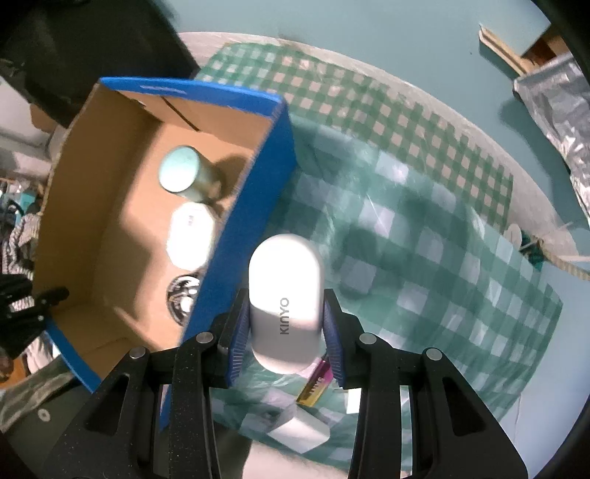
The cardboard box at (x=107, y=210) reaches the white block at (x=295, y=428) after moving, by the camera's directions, 25.9cm right, 24.8cm down and 5.8cm back.
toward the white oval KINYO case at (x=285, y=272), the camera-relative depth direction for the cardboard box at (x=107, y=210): closer
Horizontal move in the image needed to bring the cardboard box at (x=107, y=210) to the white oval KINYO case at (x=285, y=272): right.
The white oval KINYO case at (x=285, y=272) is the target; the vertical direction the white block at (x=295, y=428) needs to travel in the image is up.
